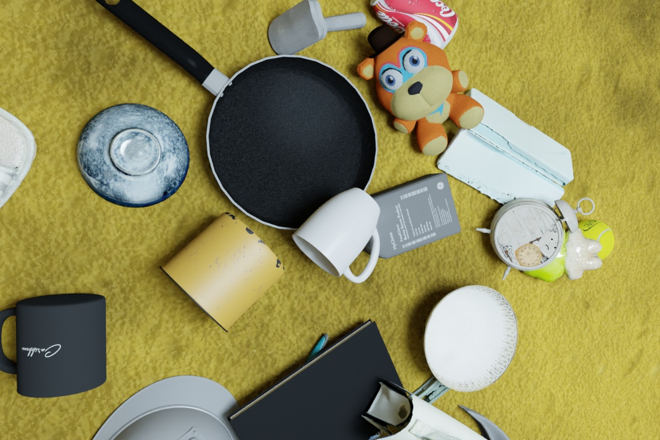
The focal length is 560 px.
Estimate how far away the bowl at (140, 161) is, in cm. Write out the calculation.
Endpoints: (76, 155), (189, 155)
Real span ≈ 11.9 cm
Apparent span = 189 - 76 = 113 px
Distance = focal length · real span / apparent span = 560 · 11.9 / 113 = 59.0 cm
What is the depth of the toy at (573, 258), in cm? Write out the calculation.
Endpoints: (525, 272), (601, 245)
Real span ≈ 11.9 cm
Apparent span = √((601 - 525)² + (272 - 245)²) = 81 px
Distance = focal length · real span / apparent span = 560 · 11.9 / 81 = 82.3 cm
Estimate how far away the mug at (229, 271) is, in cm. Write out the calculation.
Endpoints: (192, 300), (257, 235)
Real span ≈ 10.3 cm
Apparent span = √((257 - 192)² + (300 - 235)²) = 92 px
Distance = focal length · real span / apparent span = 560 · 10.3 / 92 = 62.7 cm
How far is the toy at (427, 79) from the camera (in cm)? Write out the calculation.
Endpoints: (386, 25), (466, 129)
Real span ≈ 16.7 cm
Apparent span = √((466 - 386)² + (129 - 25)²) = 131 px
Distance = focal length · real span / apparent span = 560 · 16.7 / 131 = 71.4 cm
